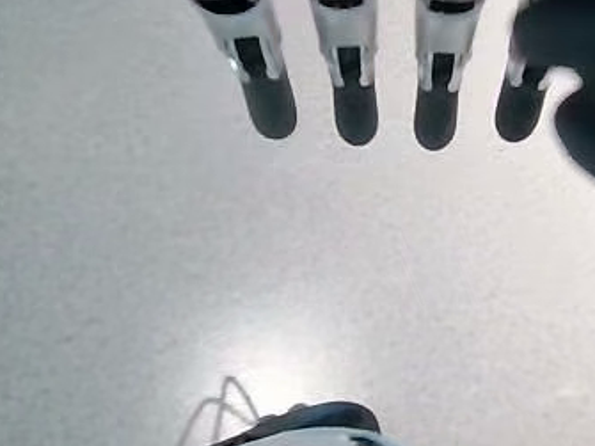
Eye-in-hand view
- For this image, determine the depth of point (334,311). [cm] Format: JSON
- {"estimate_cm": 42.7}
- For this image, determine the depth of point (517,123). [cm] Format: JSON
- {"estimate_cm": 19.7}
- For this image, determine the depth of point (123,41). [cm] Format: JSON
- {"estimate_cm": 53.9}
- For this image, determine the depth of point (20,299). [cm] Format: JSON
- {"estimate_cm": 43.5}
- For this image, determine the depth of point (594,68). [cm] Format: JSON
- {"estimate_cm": 5.0}
